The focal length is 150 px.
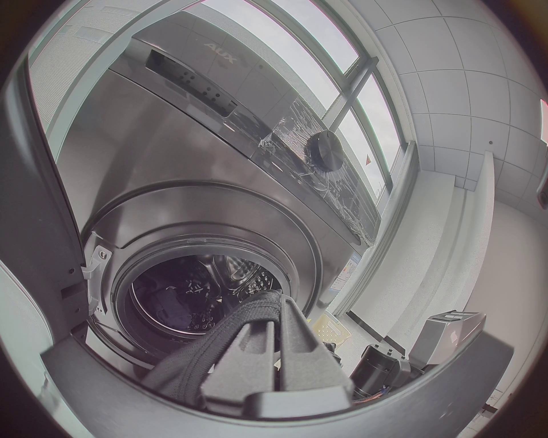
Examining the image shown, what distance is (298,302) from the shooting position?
30.8 cm

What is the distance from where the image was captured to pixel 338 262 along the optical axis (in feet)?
1.007

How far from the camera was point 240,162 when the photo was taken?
0.521ft

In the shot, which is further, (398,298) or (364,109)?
(398,298)

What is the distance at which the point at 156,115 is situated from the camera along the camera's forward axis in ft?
0.347

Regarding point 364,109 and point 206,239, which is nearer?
point 206,239

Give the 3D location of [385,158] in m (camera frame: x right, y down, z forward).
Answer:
(1.508, -0.822, 1.631)

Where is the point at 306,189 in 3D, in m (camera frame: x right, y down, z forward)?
(0.047, -0.041, 0.205)

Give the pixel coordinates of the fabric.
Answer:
[229, 336]

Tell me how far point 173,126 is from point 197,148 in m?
0.036

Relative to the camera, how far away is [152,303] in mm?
269

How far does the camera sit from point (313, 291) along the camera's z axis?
316 mm

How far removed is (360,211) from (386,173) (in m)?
2.158

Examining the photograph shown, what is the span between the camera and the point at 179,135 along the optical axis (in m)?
0.123

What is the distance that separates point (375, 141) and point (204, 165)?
6.612ft

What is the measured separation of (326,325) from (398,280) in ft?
5.735

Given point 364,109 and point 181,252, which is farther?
point 364,109

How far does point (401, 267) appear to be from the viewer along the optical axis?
1726 millimetres
